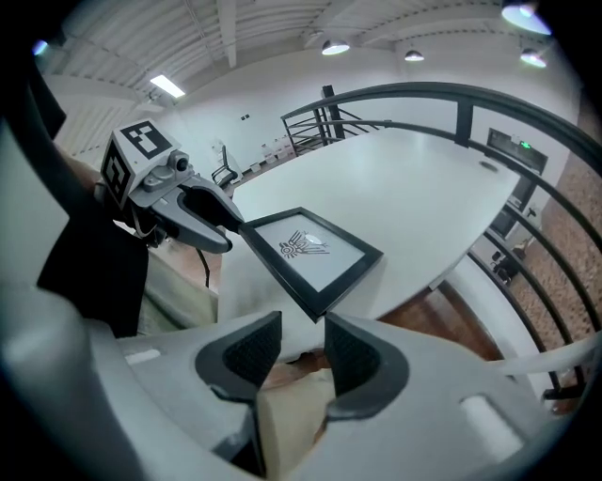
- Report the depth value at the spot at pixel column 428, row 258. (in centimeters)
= 13.5
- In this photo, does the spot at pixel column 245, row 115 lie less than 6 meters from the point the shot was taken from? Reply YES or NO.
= YES
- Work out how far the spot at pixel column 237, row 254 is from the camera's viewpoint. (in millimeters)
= 254
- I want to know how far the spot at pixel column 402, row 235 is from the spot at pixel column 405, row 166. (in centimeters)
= 22.1
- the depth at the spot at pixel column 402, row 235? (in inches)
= 6.6
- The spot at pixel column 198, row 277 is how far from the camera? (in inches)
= 59.3
